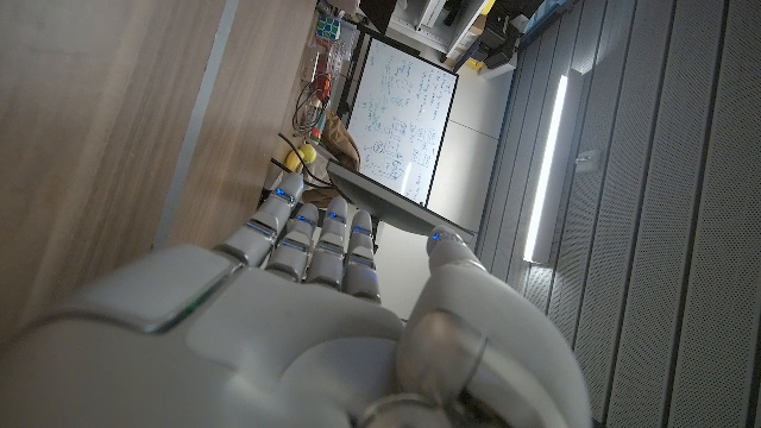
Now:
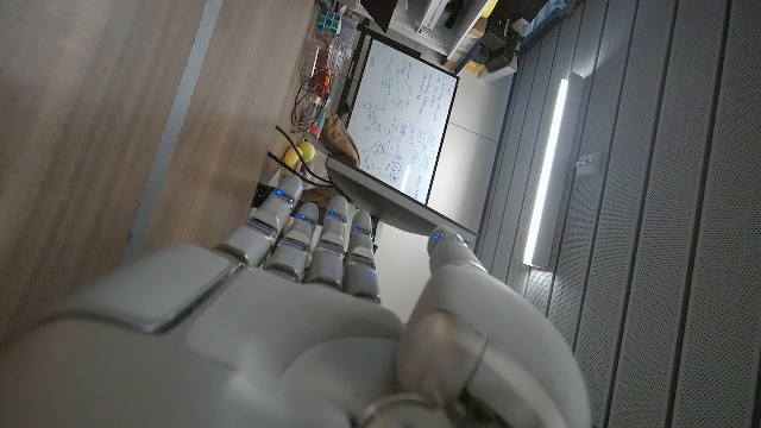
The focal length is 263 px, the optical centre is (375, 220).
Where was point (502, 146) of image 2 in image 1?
[502, 143]
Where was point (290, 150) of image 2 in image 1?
[292, 154]
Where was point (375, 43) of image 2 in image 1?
[374, 42]
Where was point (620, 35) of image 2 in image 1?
[619, 30]
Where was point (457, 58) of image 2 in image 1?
[456, 56]
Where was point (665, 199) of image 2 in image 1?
[663, 195]
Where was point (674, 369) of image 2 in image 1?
[672, 362]
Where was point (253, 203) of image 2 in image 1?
[257, 207]
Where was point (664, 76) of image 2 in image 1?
[662, 72]
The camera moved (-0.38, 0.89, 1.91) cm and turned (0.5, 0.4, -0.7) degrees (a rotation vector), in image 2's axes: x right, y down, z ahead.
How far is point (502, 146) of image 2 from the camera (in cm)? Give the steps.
Same point in image 1: (502, 143)
Lens distortion: small
Without the rotation = (502, 143) rotated by (-0.5, -0.4, 0.7) degrees = (500, 147)
Shift in x = 500 − 502 = -2 px, too small to triangulate
Estimated depth ≈ 251.1 cm
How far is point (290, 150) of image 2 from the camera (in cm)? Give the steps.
Same point in image 1: (292, 154)
Lens distortion: small
Without the rotation = (292, 154) rotated by (-0.5, -0.4, 0.7) degrees = (291, 155)
Shift in y = 155 − 150 = 5 px, too small to triangulate
Estimated depth ≈ 77.6 cm
